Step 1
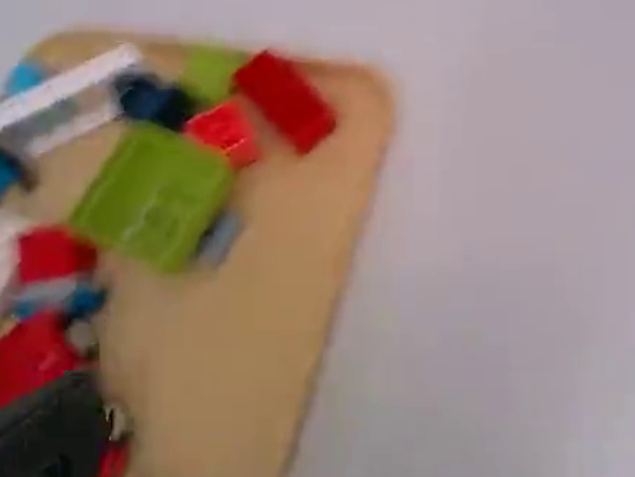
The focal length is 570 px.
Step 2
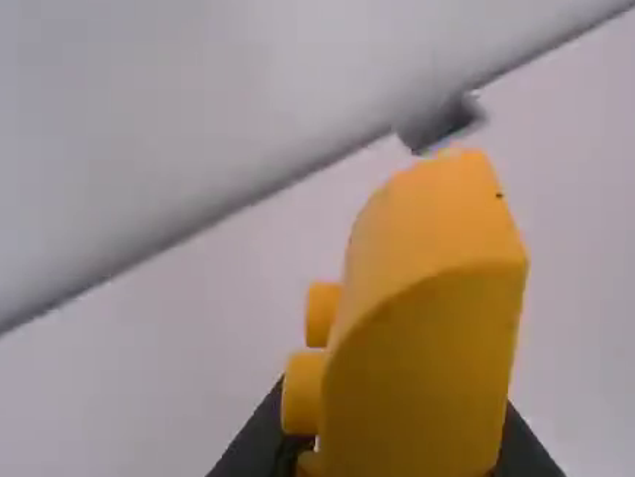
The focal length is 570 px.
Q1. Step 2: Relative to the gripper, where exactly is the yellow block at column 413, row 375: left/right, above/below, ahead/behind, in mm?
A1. right by 3 millimeters, up by 29 millimeters, back by 25 millimeters

